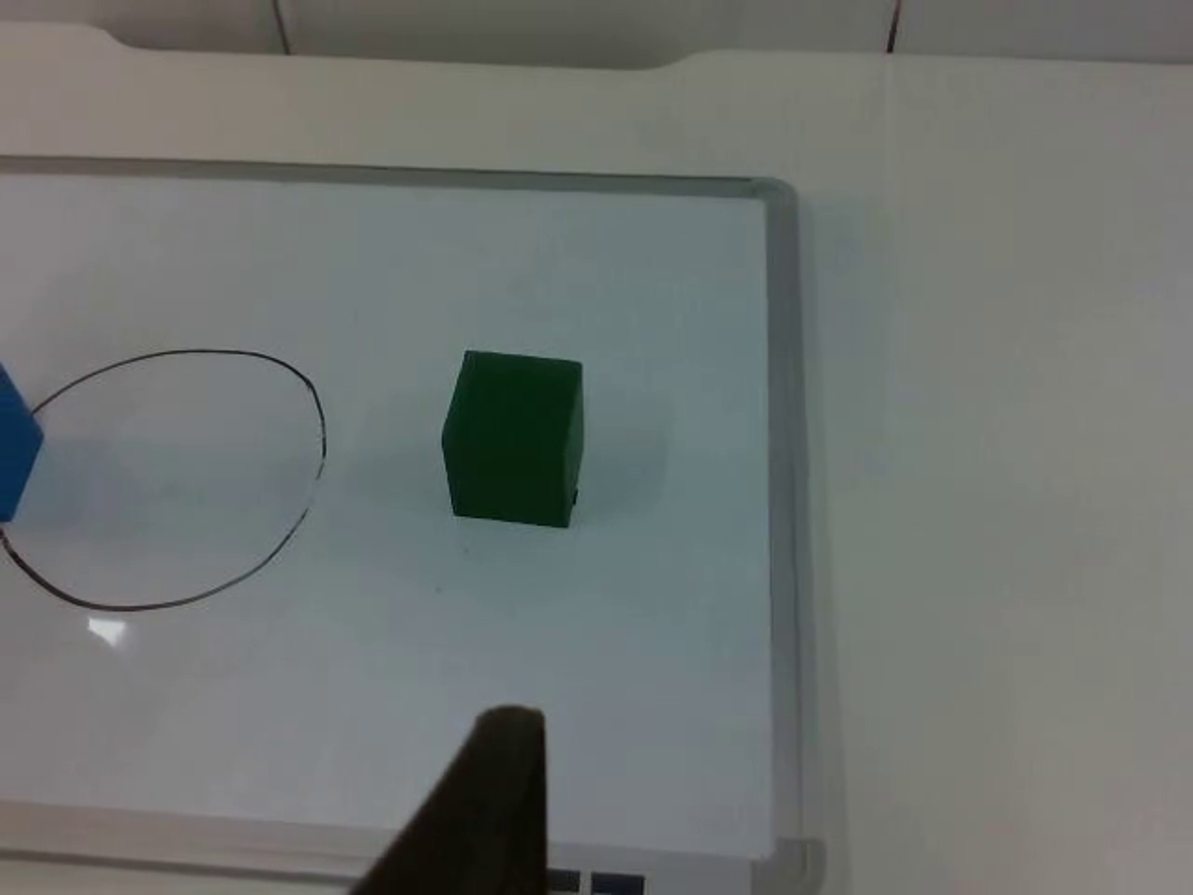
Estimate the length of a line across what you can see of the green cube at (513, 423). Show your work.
Actual size ≈ 6.8 cm
Edge pixels: (504, 519), (521, 356)
Size in pixels = √((521 − 504)² + (519 − 356)²) = 164 px
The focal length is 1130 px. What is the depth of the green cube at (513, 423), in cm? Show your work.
Depth = focal length × actual size ÷ size in pixels = 1130 × 6.8 ÷ 164 = 46.9 cm
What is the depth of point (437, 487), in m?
0.489
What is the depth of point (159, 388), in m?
0.533
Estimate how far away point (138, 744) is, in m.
0.417
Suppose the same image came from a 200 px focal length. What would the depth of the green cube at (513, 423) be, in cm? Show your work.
Depth = focal length × actual size ÷ size in pixels = 200 × 6.8 ÷ 164 = 8.3 cm
